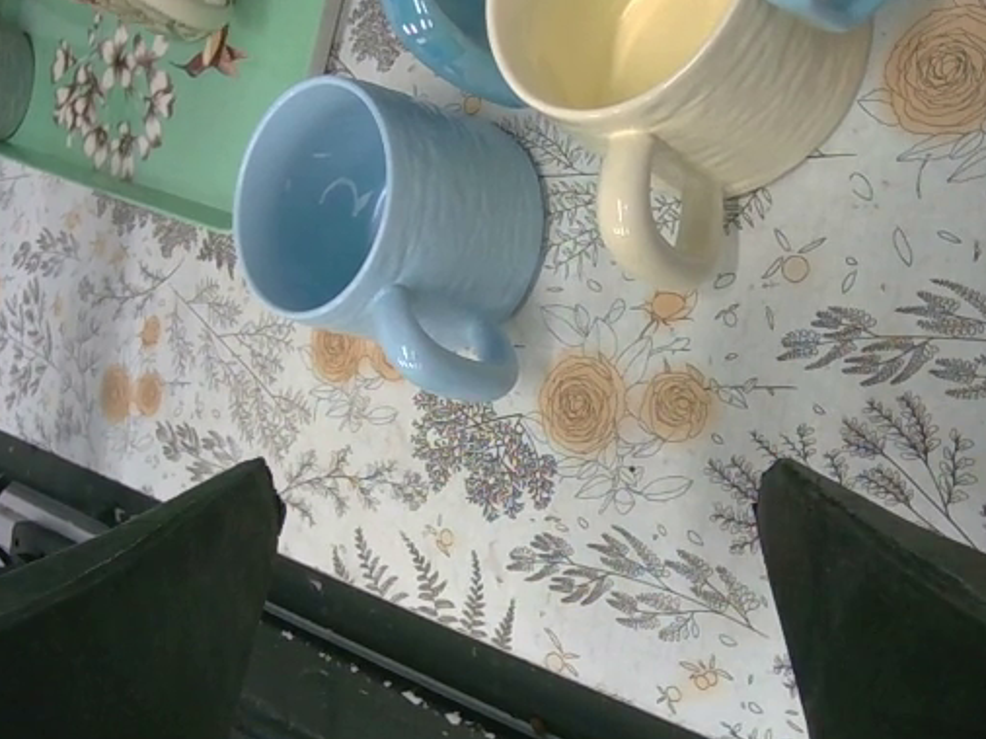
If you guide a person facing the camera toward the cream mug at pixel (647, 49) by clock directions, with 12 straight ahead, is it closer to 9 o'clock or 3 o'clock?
9 o'clock
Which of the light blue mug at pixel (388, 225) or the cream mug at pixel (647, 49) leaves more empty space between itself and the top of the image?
The light blue mug
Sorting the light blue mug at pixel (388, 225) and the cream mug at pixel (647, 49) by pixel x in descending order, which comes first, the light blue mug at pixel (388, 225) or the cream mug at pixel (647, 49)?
The cream mug
